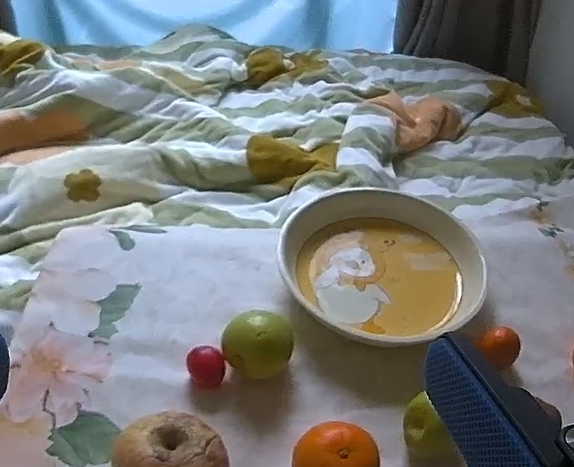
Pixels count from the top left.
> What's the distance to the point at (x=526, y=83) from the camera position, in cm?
Depth: 143.6 cm.
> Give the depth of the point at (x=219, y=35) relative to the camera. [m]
The point at (x=219, y=35) sits about 1.348 m away.
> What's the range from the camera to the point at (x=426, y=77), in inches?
Somewhere near 50.6 in.
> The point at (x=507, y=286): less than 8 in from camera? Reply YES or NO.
NO.
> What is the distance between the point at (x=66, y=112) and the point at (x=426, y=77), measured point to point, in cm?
The distance is about 93.4 cm.
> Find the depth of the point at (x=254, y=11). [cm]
Its depth is about 151.8 cm.
